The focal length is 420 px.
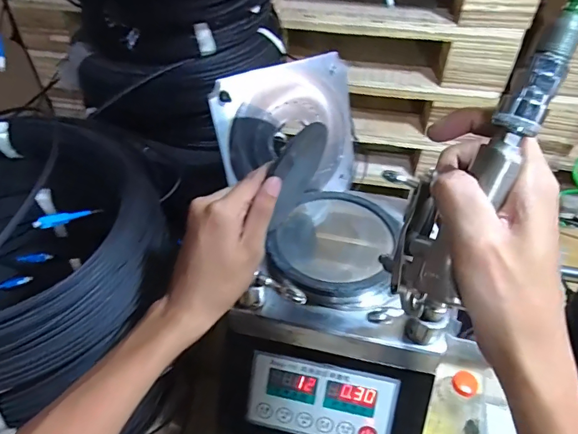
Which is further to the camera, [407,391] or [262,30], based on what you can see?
[262,30]

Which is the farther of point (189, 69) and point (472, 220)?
point (189, 69)

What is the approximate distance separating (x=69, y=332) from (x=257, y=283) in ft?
0.544

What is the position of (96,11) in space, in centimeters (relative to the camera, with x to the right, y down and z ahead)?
(-26.0, -27.7, 56.9)

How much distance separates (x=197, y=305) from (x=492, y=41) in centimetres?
72.9

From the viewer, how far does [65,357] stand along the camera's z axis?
366 millimetres

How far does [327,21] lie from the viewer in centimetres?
79.0

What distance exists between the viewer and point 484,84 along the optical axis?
0.810m

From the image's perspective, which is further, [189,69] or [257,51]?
[257,51]

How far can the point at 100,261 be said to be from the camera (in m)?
0.371

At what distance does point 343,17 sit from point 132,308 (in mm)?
655

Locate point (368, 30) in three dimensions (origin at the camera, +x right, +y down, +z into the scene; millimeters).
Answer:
(147, -346, 782)

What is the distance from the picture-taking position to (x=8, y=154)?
497 millimetres

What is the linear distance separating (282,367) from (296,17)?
25.47 inches

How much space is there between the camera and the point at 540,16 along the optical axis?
76.0 centimetres

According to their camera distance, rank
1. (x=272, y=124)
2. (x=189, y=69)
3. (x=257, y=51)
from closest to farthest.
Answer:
(x=272, y=124) → (x=189, y=69) → (x=257, y=51)

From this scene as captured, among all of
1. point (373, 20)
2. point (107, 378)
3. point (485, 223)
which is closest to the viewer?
point (485, 223)

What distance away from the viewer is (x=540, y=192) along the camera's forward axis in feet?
0.705

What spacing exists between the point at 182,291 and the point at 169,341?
4.0 centimetres

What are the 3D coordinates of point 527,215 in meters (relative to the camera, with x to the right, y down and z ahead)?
(0.120, -0.001, 0.211)

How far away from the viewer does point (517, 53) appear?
0.761m

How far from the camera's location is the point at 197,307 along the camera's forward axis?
13.40 inches

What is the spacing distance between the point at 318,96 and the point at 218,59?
0.193 meters
